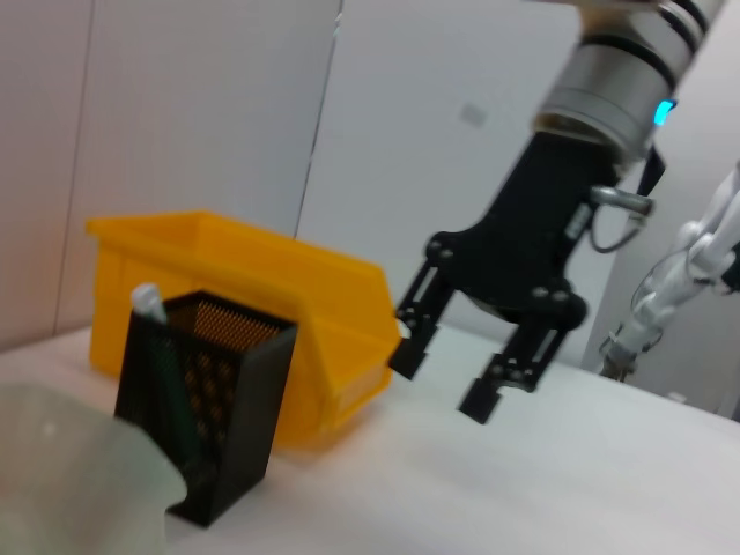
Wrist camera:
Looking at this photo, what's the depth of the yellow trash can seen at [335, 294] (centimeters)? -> 58.7
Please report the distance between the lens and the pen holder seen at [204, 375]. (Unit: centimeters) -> 37.3
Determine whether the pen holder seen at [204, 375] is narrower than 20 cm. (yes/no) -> Yes.
